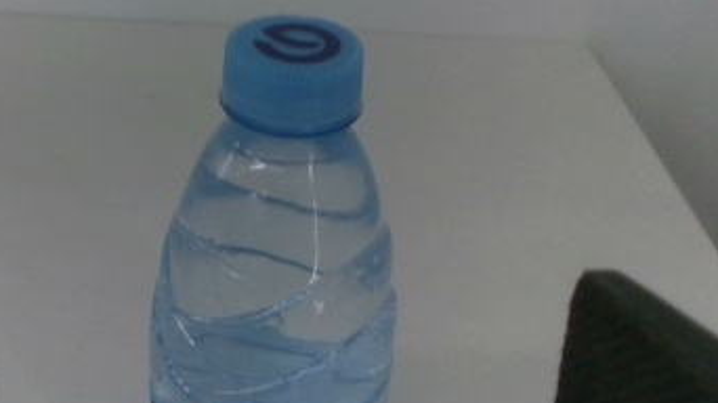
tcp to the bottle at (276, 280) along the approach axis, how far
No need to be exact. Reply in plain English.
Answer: Roughly 9 centimeters ahead of the tips.
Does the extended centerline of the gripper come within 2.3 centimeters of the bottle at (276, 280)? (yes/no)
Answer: no
